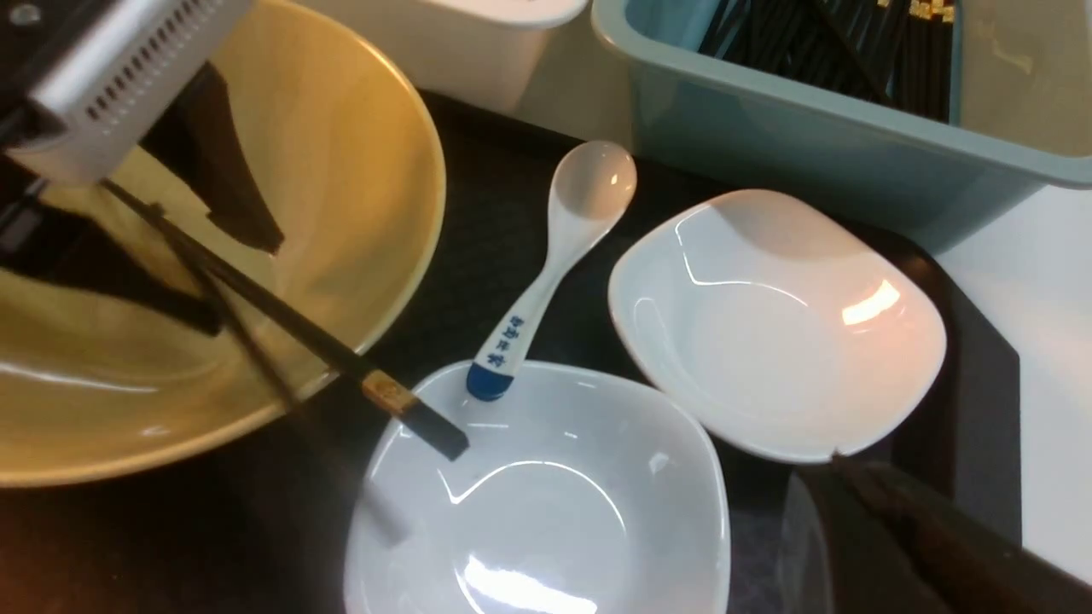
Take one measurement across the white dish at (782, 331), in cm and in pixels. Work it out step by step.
Real size ≈ 13.0 cm
Edges: (652, 232), (899, 423)
Apparent size = √((899 − 652)² + (423 − 232)²) = 312 px
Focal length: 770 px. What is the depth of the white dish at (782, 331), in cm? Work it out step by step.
Depth = focal length × real size / apparent size = 770 × 13.0 / 312 = 32.1 cm
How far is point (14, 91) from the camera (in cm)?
16.1
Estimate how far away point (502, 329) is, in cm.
30.7
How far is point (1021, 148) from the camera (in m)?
0.314
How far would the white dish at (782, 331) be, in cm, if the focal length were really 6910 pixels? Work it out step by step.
Depth = focal length × real size / apparent size = 6910 × 13.0 / 312 = 287.9 cm
